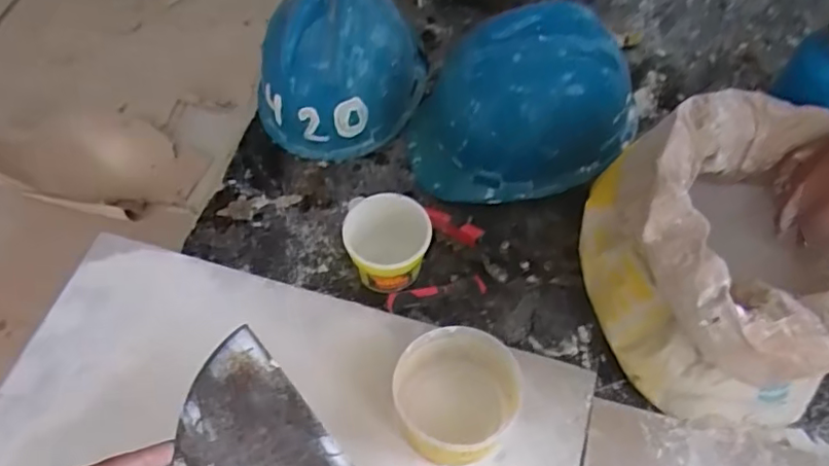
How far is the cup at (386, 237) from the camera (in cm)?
67.6
